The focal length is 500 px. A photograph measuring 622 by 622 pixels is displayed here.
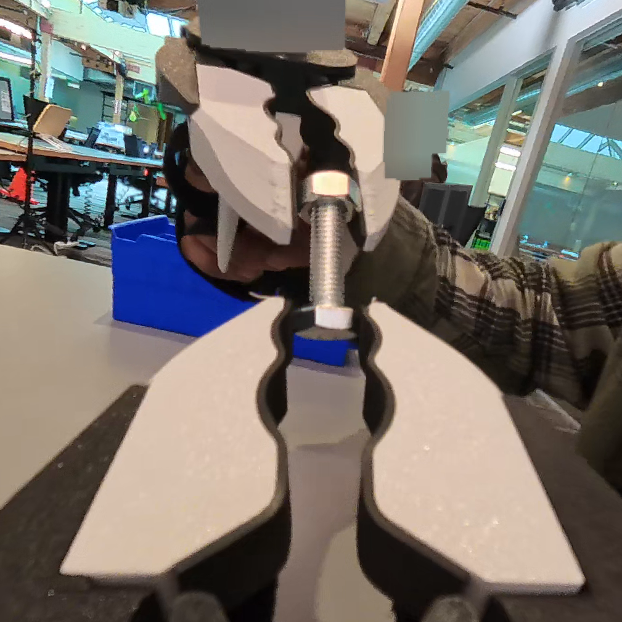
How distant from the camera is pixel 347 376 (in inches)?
21.78

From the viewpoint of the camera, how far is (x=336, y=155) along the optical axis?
0.553 ft

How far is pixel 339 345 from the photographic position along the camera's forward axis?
55.9 cm

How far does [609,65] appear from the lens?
3.92m

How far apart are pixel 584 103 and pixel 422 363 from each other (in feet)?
15.89

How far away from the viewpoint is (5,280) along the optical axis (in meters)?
0.62

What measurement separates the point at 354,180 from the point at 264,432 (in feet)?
0.28

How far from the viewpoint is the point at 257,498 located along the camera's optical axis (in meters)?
0.07

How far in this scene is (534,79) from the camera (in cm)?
483.9

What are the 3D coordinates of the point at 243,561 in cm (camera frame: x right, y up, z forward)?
(-0.9, -3.5, 6.7)

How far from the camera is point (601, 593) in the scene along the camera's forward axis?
0.06 meters

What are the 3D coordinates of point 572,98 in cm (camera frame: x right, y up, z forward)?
(217.6, 174.1, 416.2)

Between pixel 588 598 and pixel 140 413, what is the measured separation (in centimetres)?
7.3

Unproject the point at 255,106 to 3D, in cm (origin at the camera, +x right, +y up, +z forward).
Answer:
(-1.8, 6.7, 17.0)

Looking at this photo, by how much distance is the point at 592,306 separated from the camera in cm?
38.5
